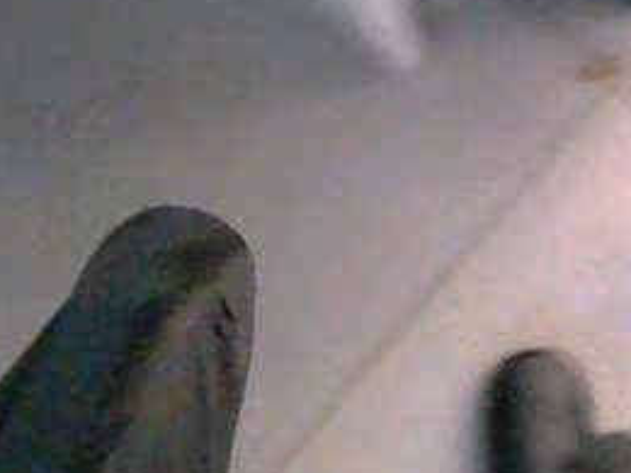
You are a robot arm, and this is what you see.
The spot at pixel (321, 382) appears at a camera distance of 63.6 centimeters.
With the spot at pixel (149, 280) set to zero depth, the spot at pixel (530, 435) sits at 49.7 centimeters.
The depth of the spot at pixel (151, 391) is 7.1 centimeters.
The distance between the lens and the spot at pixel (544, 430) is 57.9 centimeters.
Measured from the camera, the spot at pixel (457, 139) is 62.1 centimeters away.
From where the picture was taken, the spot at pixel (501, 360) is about 61.5 centimeters away.
